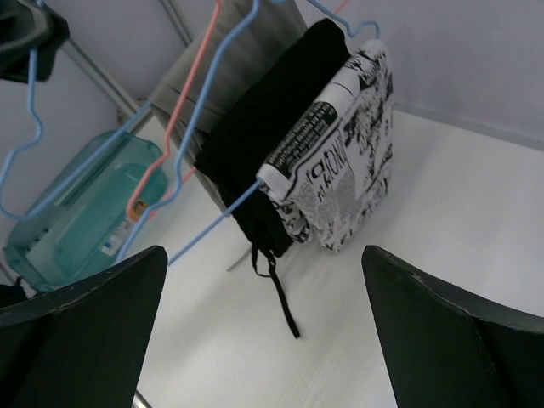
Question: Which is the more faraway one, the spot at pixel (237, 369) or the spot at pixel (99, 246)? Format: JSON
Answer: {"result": "spot at pixel (99, 246)"}

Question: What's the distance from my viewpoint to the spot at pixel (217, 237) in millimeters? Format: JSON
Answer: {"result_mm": 651}

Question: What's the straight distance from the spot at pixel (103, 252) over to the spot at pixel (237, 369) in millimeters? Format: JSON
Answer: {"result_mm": 344}

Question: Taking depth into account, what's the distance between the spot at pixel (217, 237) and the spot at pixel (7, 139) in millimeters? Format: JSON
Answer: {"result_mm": 517}

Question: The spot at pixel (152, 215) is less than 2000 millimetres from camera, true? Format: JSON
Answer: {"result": true}

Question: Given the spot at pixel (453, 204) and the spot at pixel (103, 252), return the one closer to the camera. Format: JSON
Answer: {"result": "spot at pixel (453, 204)"}

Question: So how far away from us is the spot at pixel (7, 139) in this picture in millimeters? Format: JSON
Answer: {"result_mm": 716}

